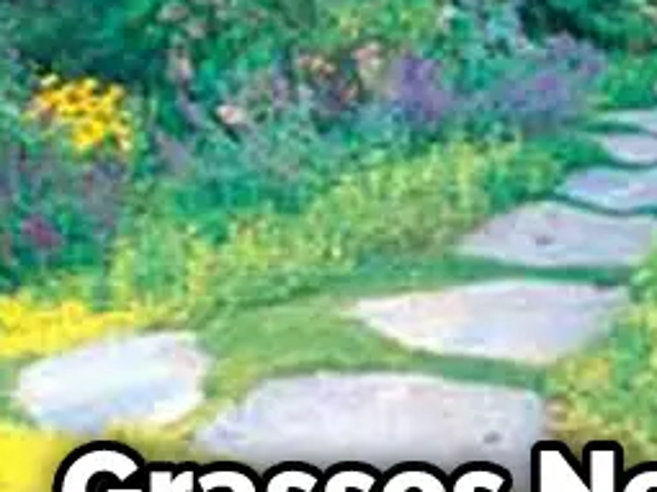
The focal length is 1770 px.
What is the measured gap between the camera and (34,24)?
6911 millimetres

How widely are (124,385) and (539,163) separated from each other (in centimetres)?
175

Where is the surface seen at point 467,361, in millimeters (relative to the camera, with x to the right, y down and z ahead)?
(285, 236, 3620)

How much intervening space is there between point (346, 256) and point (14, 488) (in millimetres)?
1376

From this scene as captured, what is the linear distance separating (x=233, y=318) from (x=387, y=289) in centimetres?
37

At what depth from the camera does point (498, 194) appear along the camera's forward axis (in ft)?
16.1

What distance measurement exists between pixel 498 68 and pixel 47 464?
10.2 ft

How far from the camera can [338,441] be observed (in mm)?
3293

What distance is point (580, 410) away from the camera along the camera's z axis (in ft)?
10.6

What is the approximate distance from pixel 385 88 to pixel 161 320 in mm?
1626

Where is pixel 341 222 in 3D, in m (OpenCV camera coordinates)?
(0.04, -0.06, 4.68)

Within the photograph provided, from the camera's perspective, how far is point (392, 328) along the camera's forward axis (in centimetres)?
391

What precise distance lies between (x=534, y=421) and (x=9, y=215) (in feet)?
7.12

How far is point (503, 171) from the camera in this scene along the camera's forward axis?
5.02m

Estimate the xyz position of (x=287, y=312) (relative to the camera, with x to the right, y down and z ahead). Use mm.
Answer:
(-93, 153, 4107)

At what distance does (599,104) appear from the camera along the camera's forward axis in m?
6.25

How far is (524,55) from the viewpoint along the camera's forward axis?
21.1ft

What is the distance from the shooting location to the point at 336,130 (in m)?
5.56
